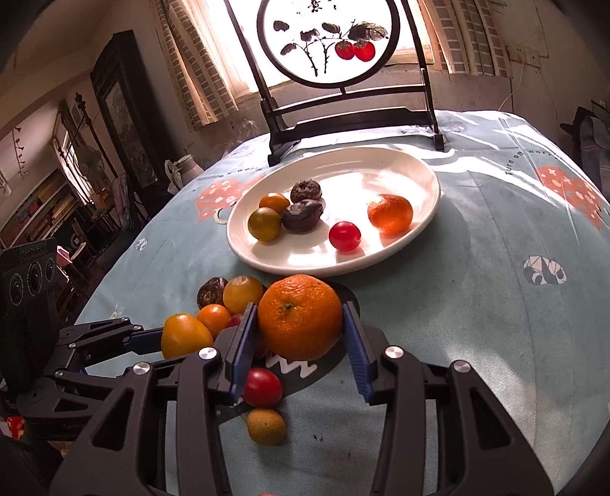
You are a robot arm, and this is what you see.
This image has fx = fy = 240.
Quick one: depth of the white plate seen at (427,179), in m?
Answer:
0.232 meters
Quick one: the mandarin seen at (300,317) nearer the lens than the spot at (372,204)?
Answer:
Yes
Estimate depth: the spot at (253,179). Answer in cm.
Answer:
43.5 centimeters
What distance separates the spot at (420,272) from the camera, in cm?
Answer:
18.1 centimeters
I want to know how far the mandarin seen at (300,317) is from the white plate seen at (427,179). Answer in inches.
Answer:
8.8 inches
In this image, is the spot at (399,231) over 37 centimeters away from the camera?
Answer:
No
